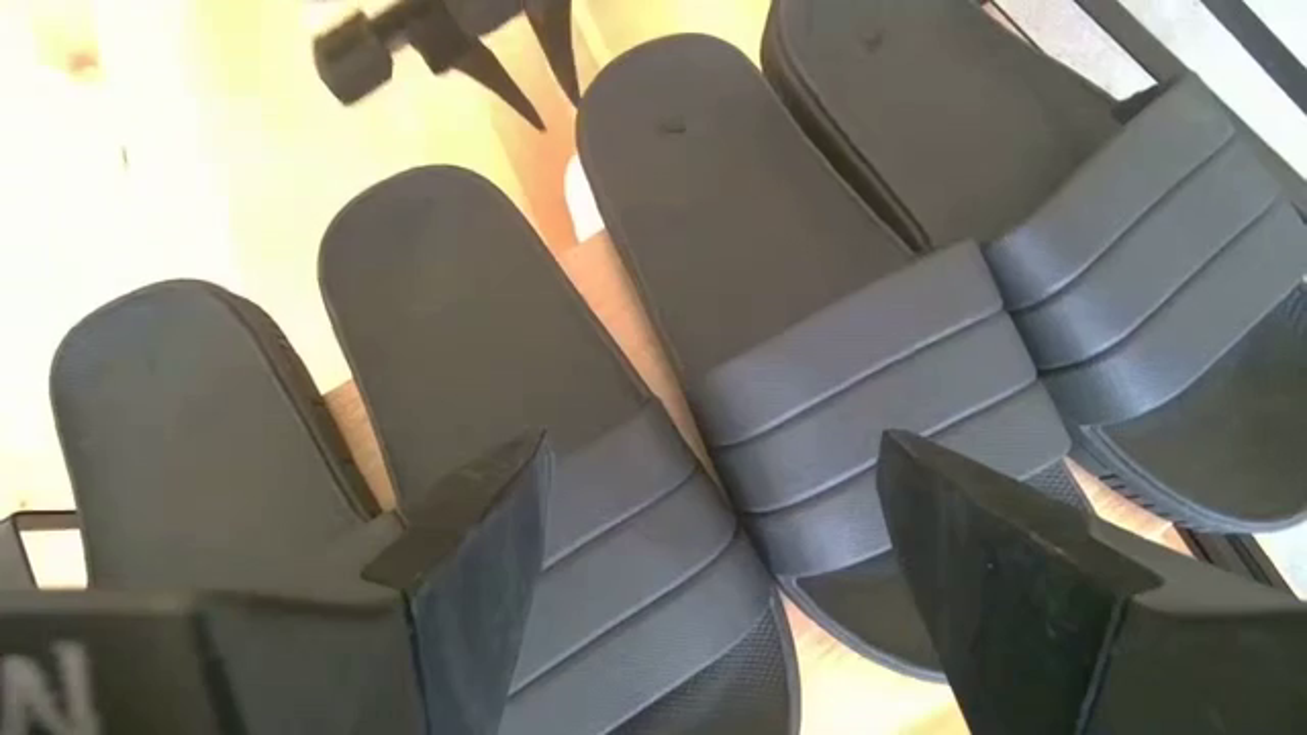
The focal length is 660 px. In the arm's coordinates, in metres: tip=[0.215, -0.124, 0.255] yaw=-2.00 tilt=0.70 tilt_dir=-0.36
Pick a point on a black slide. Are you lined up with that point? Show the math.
Black slide: pixel (1128, 211)
Spot straight below the gripper: (708, 521)
Error right in the image ≈ 0.118 m
Error up in the image ≈ 0.081 m
Image right, in the arm's axes = (cos(yaw), sin(yaw)) = (cos(-2.00), sin(-2.00)) = (-0.416, -0.909)
Image up, in the arm's axes = (-sin(yaw), cos(yaw)) = (0.909, -0.416)
Move = error right · image right + error up · image up = 0.118 · (-0.416, -0.909) + 0.081 · (0.909, -0.416) = (0.025, -0.141) m
New position = tip + move = (0.215, -0.124) + (0.025, -0.141) = (0.240, -0.265) m
Length of the move = √(0.025² + (-0.141)²) = 0.143 m
Lined up (within 0.02 m)? 0.143 ≥ 0.02, so no
